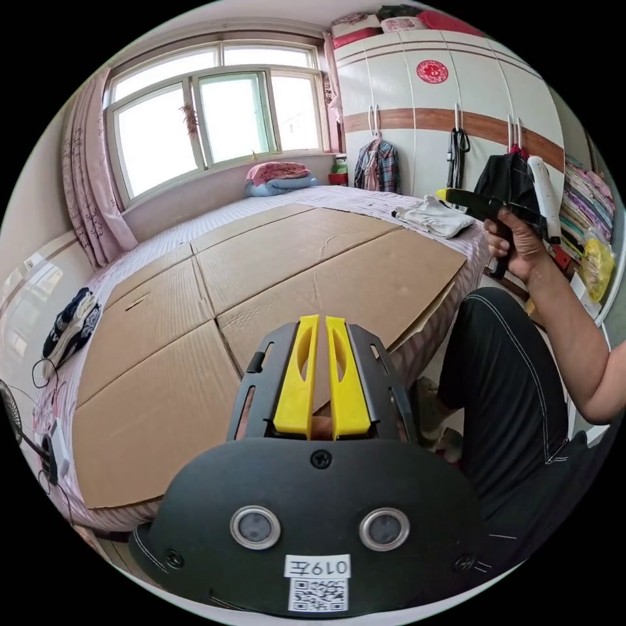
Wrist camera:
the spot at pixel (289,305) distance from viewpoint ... 0.382 m
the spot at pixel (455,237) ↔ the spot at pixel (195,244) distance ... 1.240 m
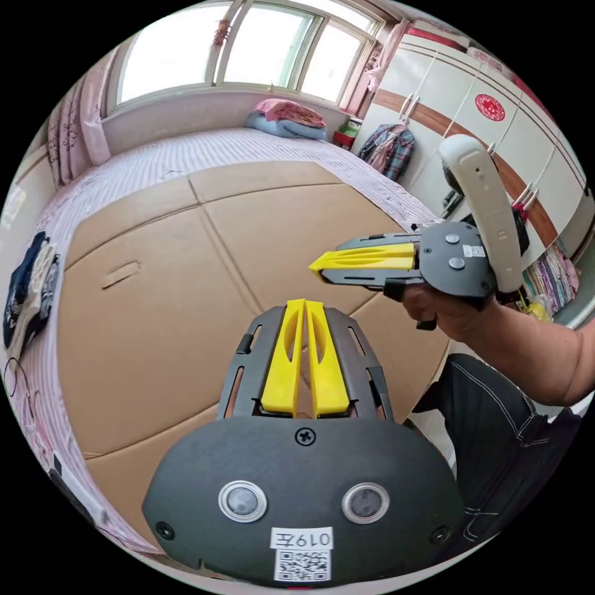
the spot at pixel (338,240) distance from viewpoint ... 0.504 m
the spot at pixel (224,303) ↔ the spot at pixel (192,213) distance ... 0.333 m
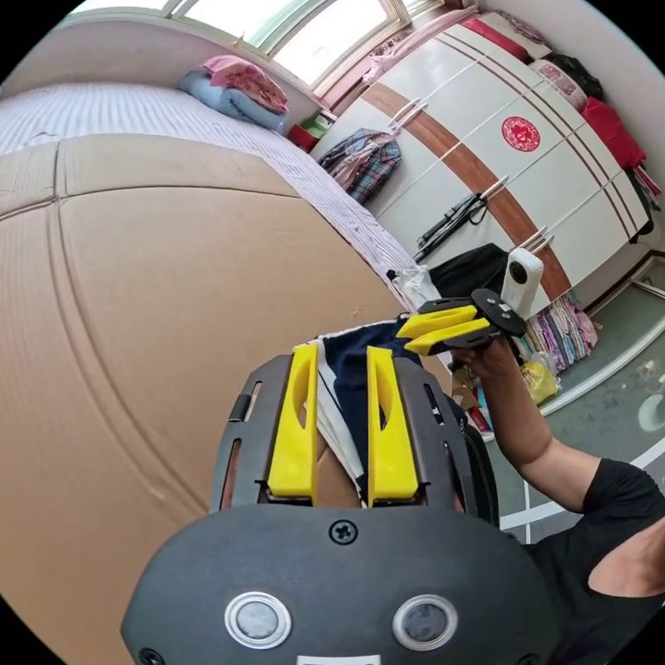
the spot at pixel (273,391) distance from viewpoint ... 0.091 m
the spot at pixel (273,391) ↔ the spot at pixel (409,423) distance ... 0.054 m
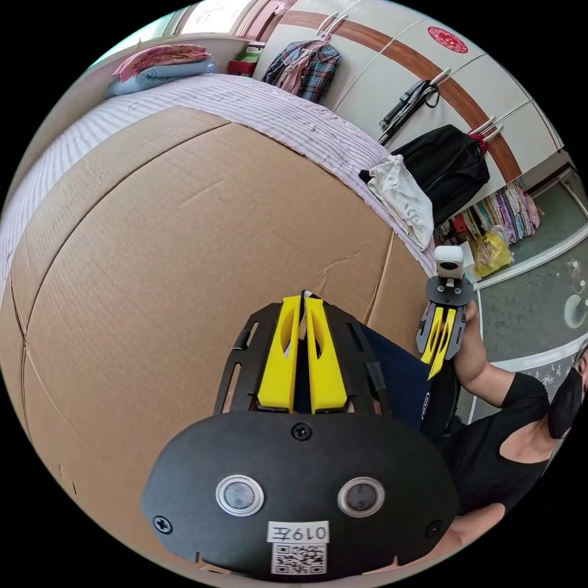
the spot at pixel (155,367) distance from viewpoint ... 0.155 m
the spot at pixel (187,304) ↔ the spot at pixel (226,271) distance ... 0.066 m
